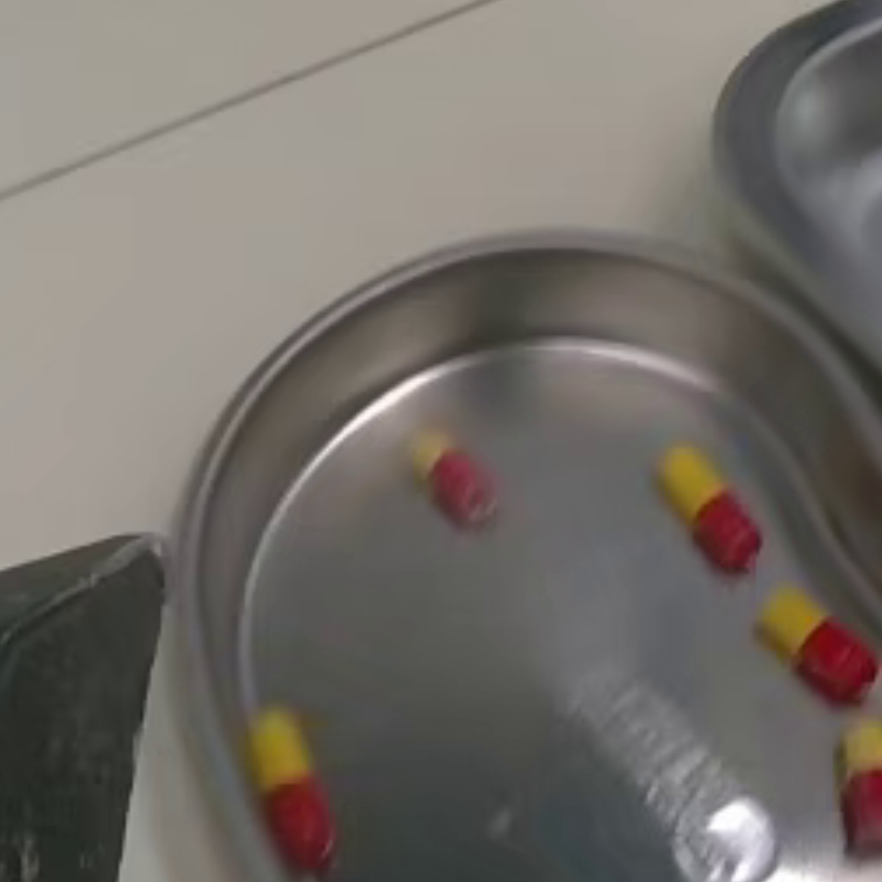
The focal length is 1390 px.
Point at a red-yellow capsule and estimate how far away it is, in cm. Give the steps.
Location: (295, 806)
Edge pixels: (263, 711), (317, 874)
Size in pixels = √((317 − 263)² + (874 − 711)²) = 172 px
Actual size ≈ 2.5 cm
Distance = focal length × actual size / size in pixels = 1390 × 2.5 / 172 = 20.2 cm
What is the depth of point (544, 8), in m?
0.312
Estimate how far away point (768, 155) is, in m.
0.244
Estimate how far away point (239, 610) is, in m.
0.210
